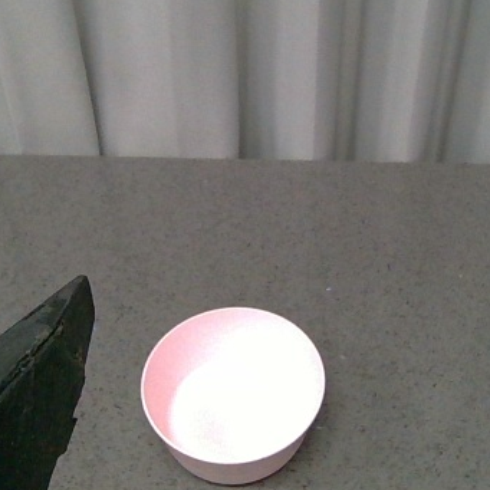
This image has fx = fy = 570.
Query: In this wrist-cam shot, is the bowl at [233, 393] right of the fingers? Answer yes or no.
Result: No
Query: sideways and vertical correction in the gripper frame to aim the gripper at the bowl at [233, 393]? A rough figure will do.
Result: 3 cm left / 29 cm down
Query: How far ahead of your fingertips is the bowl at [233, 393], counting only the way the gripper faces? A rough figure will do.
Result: About 20 cm
